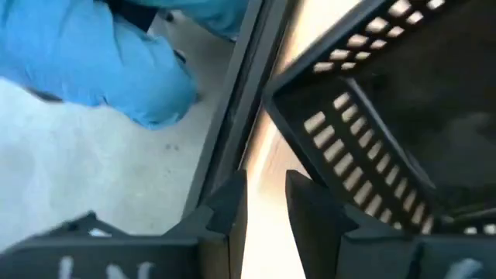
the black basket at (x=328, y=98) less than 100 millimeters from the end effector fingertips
Yes
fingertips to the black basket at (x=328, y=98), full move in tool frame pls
Right: 26 millimeters; up: 33 millimeters; forward: 18 millimeters
